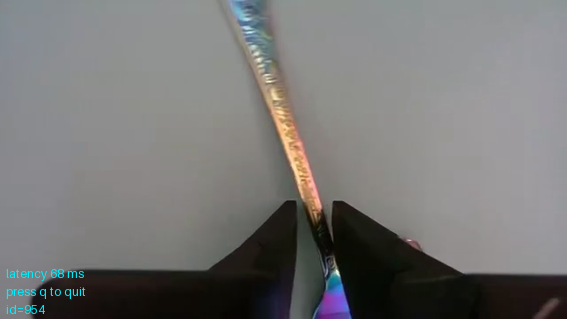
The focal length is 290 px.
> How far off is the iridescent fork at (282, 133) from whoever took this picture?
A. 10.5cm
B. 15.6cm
A. 10.5cm
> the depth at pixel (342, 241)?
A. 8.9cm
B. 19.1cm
A. 8.9cm
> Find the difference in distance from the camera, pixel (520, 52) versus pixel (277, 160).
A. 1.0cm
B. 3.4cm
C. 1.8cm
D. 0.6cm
B. 3.4cm
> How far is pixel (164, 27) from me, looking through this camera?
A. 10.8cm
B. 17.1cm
A. 10.8cm
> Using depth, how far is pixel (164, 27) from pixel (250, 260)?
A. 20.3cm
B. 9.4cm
B. 9.4cm
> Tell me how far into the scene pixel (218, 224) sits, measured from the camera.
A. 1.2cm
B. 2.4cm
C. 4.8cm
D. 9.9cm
D. 9.9cm
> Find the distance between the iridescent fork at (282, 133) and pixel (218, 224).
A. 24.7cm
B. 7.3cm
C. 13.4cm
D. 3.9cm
D. 3.9cm
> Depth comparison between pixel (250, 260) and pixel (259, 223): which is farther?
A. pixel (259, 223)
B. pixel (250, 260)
A. pixel (259, 223)
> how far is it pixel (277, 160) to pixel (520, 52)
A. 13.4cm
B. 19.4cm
A. 13.4cm
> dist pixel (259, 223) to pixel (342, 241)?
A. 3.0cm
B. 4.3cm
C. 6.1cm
A. 3.0cm
